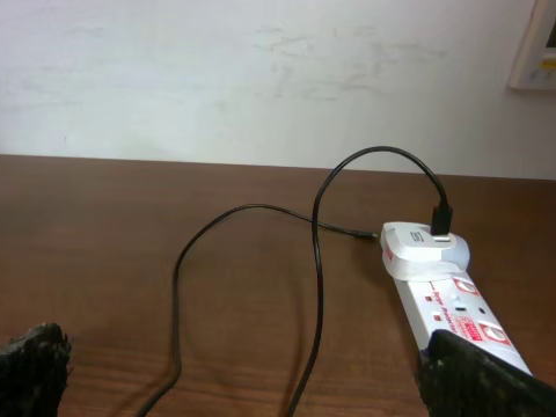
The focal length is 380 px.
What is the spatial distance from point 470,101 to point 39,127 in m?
0.687

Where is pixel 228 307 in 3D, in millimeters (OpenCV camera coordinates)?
(-45, 91, 342)

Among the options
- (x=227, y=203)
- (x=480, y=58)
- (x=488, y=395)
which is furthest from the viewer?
(x=480, y=58)

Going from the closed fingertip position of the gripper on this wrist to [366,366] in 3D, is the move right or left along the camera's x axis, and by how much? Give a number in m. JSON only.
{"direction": "right", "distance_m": 0.076}

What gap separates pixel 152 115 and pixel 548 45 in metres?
0.574

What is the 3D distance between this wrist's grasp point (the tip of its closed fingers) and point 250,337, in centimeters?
23.1

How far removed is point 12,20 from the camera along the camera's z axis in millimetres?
517

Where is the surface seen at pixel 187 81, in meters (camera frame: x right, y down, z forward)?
(-0.139, -0.194, 0.564)

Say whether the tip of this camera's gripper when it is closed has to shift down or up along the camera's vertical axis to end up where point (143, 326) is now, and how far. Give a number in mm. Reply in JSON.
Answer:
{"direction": "down", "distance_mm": 67}

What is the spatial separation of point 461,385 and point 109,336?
292mm

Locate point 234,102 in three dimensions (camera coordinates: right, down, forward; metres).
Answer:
(-0.068, -0.165, 0.581)

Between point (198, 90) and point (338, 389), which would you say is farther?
point (198, 90)

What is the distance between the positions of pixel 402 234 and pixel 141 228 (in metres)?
0.294

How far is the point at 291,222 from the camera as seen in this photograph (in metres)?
0.478

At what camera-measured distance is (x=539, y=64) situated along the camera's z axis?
548mm

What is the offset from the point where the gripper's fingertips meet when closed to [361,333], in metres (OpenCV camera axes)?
(0.079, 0.072, 0.233)

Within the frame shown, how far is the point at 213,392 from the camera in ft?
0.879

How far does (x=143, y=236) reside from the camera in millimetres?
430

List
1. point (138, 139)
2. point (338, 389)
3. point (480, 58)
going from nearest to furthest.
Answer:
1. point (338, 389)
2. point (480, 58)
3. point (138, 139)

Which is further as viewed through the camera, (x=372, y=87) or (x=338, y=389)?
(x=372, y=87)

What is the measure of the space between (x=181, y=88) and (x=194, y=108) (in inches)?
1.38

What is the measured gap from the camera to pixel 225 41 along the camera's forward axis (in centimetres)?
53.8

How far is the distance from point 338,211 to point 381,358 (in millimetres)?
234

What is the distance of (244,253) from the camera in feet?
1.369

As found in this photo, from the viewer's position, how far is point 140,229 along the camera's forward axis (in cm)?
44.4

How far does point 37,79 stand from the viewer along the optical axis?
0.559 metres

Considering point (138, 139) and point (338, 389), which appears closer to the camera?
point (338, 389)
